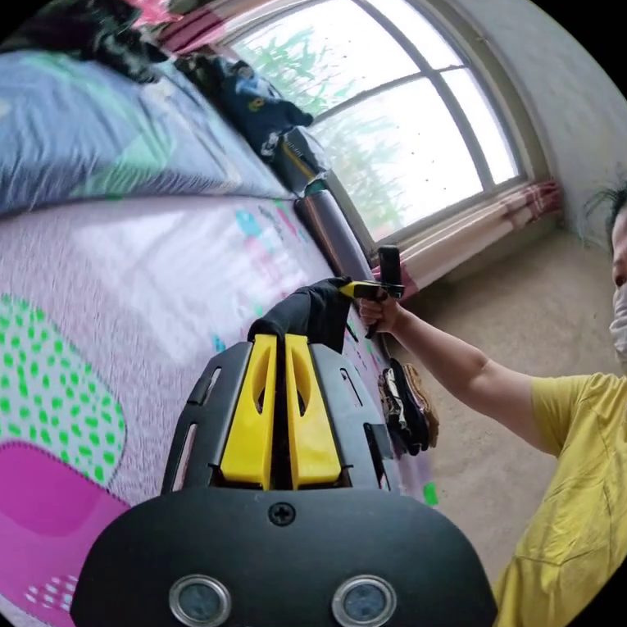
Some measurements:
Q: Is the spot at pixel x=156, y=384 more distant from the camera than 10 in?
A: no
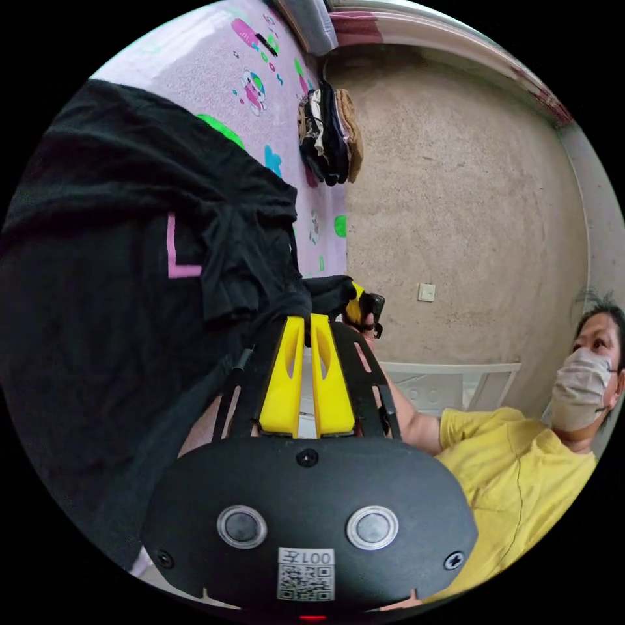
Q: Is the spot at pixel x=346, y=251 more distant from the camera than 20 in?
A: yes
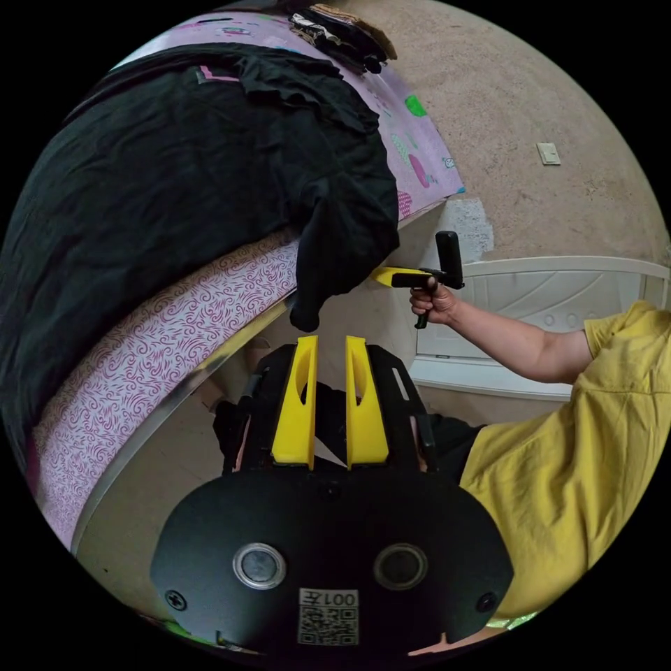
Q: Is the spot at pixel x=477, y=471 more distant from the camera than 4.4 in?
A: yes
